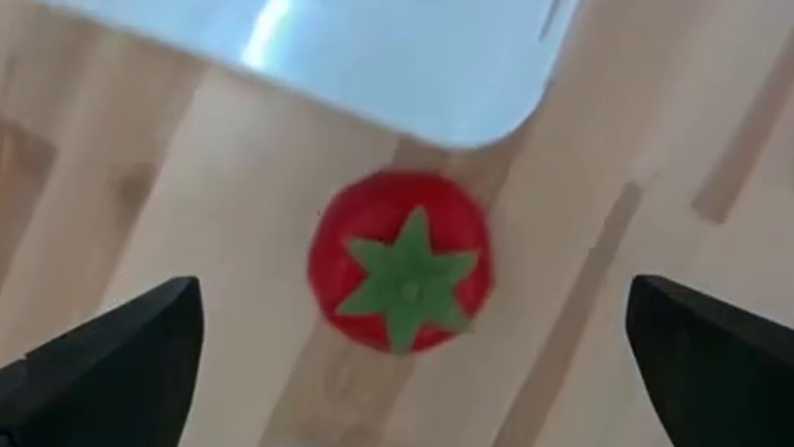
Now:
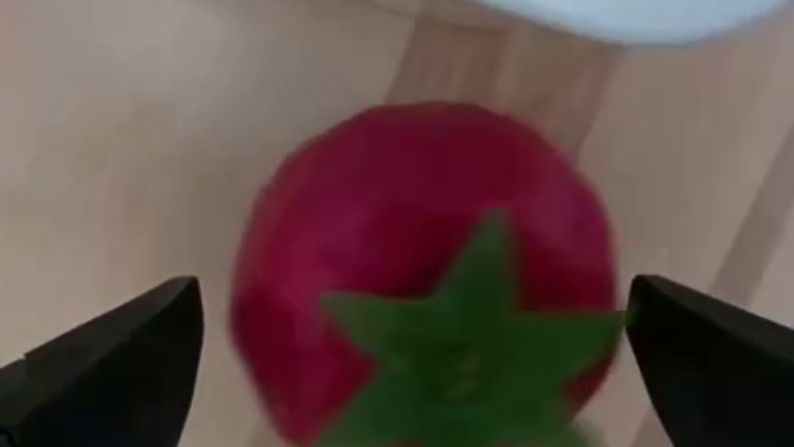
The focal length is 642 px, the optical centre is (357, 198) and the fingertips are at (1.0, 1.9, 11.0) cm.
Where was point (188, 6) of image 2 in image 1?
[282, 121]
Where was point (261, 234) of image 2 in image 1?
[325, 228]
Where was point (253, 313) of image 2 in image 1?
[318, 264]
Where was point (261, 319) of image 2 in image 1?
[322, 266]
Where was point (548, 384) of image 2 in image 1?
[446, 290]
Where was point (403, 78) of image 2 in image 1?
[397, 159]
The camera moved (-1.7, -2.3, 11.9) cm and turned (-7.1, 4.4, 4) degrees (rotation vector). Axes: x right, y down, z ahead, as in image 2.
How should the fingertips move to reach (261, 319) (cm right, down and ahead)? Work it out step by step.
In image 1: (322, 266)
Lens distortion: small
Corrected for the turn = (322, 266) rotated by (7.1, -4.4, -4) degrees = (275, 190)
Disparity in y = 190 - 319 = -129 px
Pixels from centre = 190 - 198 = -8 px
Depth = (focal length * move down - pixels from centre * move ahead) / disparity = (642 * (-2.3) - (-8) * 11.9) / (-129) = (-1476.6 - (-95.2)) / (-129) = -1381.4 / (-129) = 10.7 cm
Right of the camera = (x - centre x) * depth / focal length = (261 - 357) * 10.7 / 642 = -1.6 cm
Down from the camera = (y - centre y) * depth / focal length = (319 - 198) * 10.7 / 642 = 2.0 cm
Offset = (right, down, depth) - fingertips = (-1.6, 2.0, 10.7) - (1.0, 1.9, 11.0) = (-2.6, 0.1, -0.3) cm
Between the fingers? maybe
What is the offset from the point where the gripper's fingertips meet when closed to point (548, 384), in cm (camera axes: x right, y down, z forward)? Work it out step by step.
In image 1: (446, 290)
Lens distortion: small
Corrected for the turn = (446, 290) rotated by (7.1, -4.4, -4) degrees = (399, 205)
Disparity in y = 205 - 384 = -179 px
Pixels from centre = 205 - 198 = 7 px
Depth = (focal length * move down - pixels from centre * move ahead) / disparity = (642 * (-2.3) - 7 * 11.9) / (-179) = (-1476.6 - 83.3) / (-179) = -1559.9 / (-179) = 8.7 cm
Right of the camera = (x - centre x) * depth / focal length = (548 - 357) * 8.7 / 642 = 2.6 cm
Down from the camera = (y - centre y) * depth / focal length = (384 - 198) * 8.7 / 642 = 2.5 cm
Offset = (right, down, depth) - fingertips = (2.6, 2.5, 8.7) - (1.0, 1.9, 11.0) = (1.6, 0.6, -2.3) cm
Between the fingers? yes
